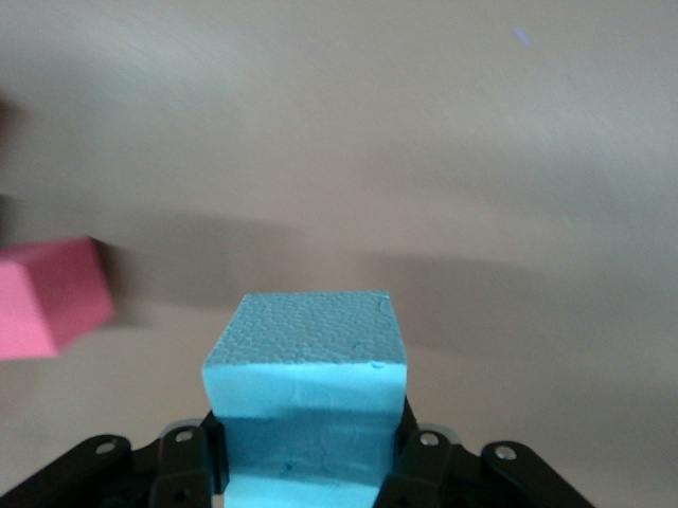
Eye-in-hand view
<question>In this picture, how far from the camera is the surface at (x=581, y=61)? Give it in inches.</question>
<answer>9.3 in</answer>
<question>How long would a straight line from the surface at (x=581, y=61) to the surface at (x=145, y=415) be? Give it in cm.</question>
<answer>39.7 cm</answer>
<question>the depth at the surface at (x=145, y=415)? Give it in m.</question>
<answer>0.333 m</answer>
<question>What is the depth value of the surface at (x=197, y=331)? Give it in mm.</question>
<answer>305 mm</answer>
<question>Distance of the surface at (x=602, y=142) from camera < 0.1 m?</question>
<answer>No</answer>
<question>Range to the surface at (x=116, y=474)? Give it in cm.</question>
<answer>10.4 cm</answer>
